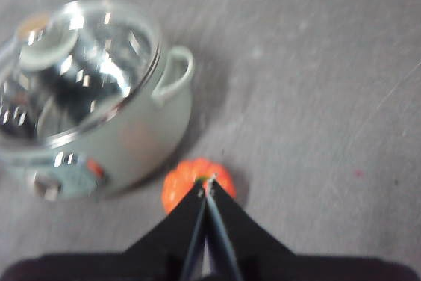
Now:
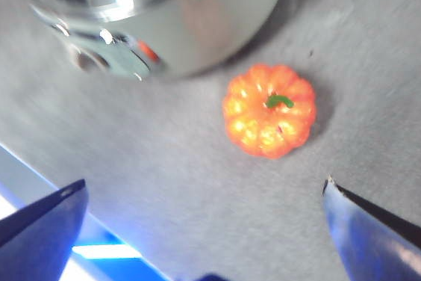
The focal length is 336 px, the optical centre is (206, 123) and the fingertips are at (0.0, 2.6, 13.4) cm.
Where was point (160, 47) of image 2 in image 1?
[103, 161]
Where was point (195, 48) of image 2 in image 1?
[131, 158]
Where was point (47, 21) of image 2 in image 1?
[6, 160]
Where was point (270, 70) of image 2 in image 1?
[192, 163]
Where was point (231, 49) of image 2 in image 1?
[161, 158]
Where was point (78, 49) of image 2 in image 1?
[34, 176]
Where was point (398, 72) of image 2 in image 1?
[285, 150]
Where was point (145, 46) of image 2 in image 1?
[91, 162]
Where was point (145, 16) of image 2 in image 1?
[88, 137]
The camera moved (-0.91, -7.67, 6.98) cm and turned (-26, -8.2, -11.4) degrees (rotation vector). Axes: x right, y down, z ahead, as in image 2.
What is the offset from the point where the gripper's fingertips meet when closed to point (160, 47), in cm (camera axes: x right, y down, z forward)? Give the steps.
In image 1: (103, 161)
Lens distortion: small
Without the rotation = (103, 161) rotated by (26, 8.2, 11.4) degrees = (159, -12)
Shift in y = -12 − 47 = -59 px
Pixels from centre = -12 − 123 = -135 px
Depth = (focal length × move down − pixels from centre × move ahead) ÷ shift = (336 × (-7.67) − (-135) × 6.98) ÷ (-59) = (-2577.12 − (-942.3)) ÷ (-59) = -1634.82 ÷ (-59) = 27.7 cm
Right of the camera = (x − centre x) × depth ÷ focal length = (160 − 206) × 27.7 ÷ 336 = -3.8 cm
Down from the camera = (y − centre y) × depth ÷ focal length = (47 − 123) × 27.7 ÷ 336 = -6.3 cm
From the fingertips = (right, down, depth) − fingertips = (-3.8, -6.3, 27.7) − (0.0, 2.6, 13.4) = (-3.8, -8.9, 14.3) cm
If I closed now, would that point be between the fingertips? no
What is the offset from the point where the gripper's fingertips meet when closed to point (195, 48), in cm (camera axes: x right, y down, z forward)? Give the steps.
In image 1: (131, 158)
Lens distortion: small
Without the rotation = (131, 158) rotated by (26, 8.2, 11.4) degrees = (188, -10)
Shift in y = -10 − 48 = -58 px
Pixels from centre = -10 − 123 = -133 px
Depth = (focal length × move down − pixels from centre × move ahead) ÷ shift = (336 × (-7.67) − (-133) × 6.98) ÷ (-58) = (-2577.12 − (-928.34)) ÷ (-58) = -1648.78 ÷ (-58) = 28.4 cm
Right of the camera = (x − centre x) × depth ÷ focal length = (195 − 206) × 28.4 ÷ 336 = -0.9 cm
Down from the camera = (y − centre y) × depth ÷ focal length = (48 − 123) × 28.4 ÷ 336 = -6.3 cm
From the fingertips = (right, down, depth) − fingertips = (-0.9, -6.3, 28.4) − (0.0, 2.6, 13.4) = (-0.9, -8.9, 15.0) cm
If I closed now, would that point be between the fingertips? no
